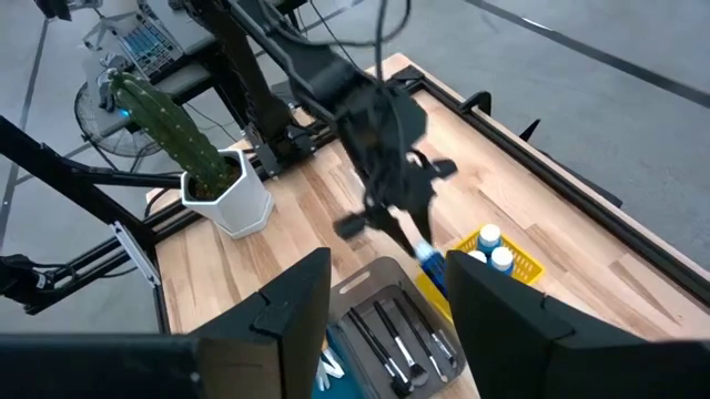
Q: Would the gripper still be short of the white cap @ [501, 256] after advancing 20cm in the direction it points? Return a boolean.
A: True
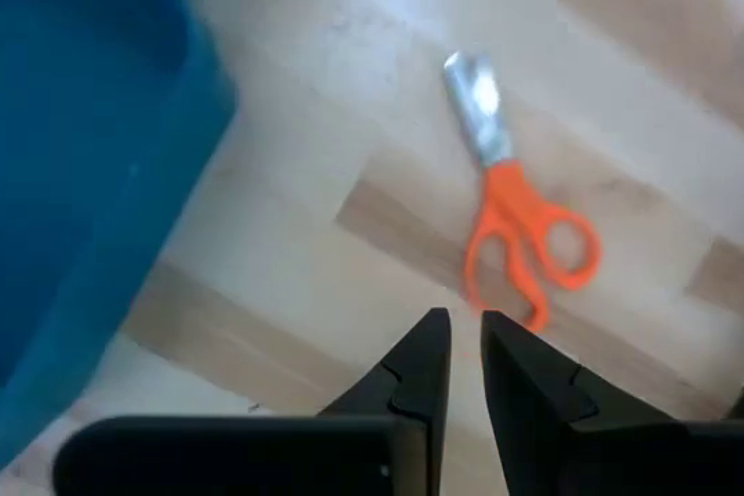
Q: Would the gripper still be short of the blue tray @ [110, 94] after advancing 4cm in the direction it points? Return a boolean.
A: True
